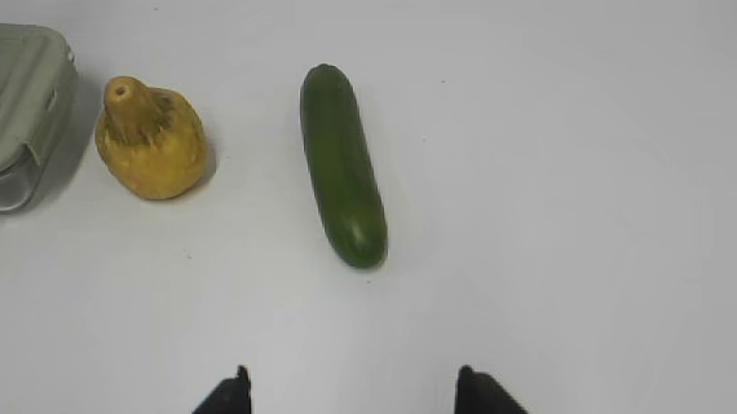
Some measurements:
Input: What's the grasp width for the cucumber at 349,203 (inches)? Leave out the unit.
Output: 1.5
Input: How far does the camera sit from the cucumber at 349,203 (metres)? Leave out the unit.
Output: 0.387
